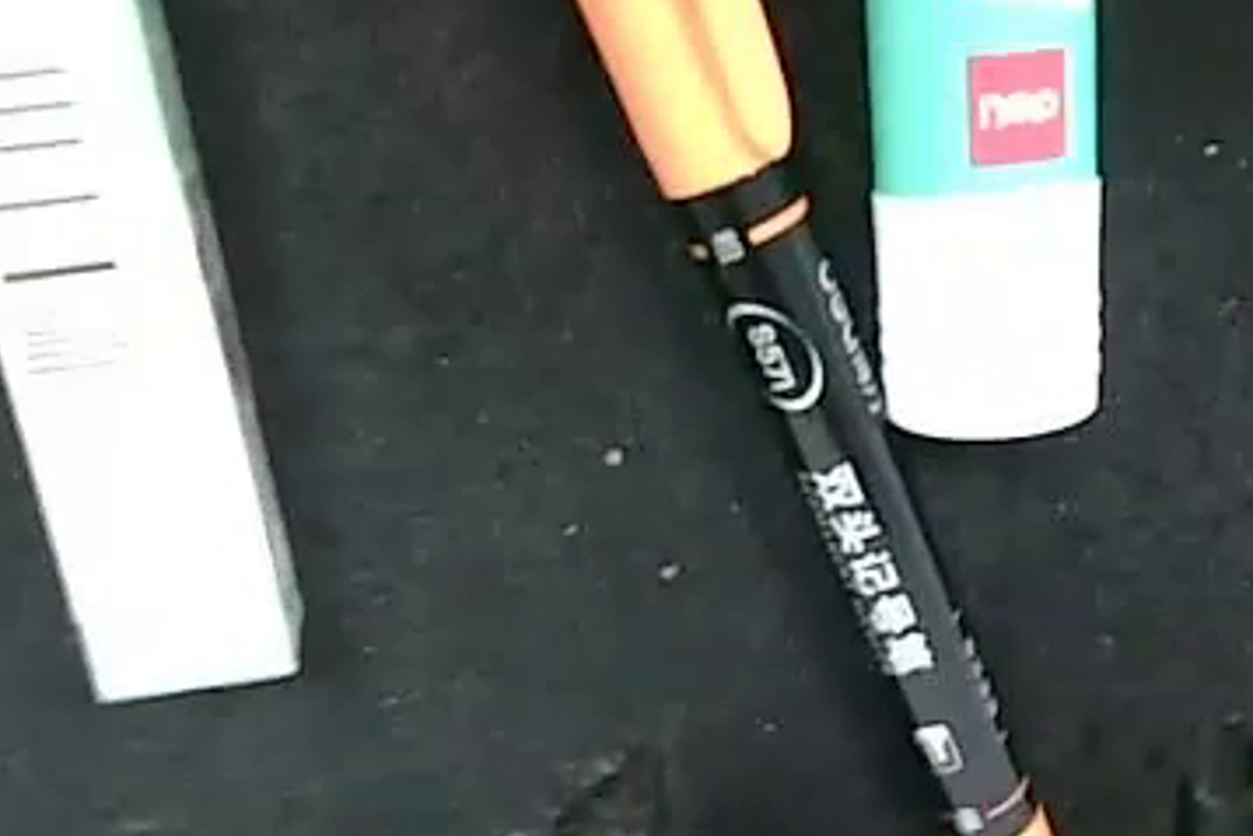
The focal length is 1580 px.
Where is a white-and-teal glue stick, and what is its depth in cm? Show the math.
Location: (981, 148)
Edges: (871, 104), (1092, 100)
Span in pixels = √((1092 - 871)² + (104 - 100)²) = 221 px
True span ≈ 1.9 cm
Distance from the camera = focal length × true span / span in pixels = 1580 × 1.9 / 221 = 13.6 cm
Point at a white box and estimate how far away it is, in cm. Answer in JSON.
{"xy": [89, 306], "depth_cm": 12.7}
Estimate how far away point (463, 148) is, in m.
0.140
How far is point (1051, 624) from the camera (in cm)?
17.4
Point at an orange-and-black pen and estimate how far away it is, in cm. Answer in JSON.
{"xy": [845, 501], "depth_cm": 15.2}
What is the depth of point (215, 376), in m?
0.131
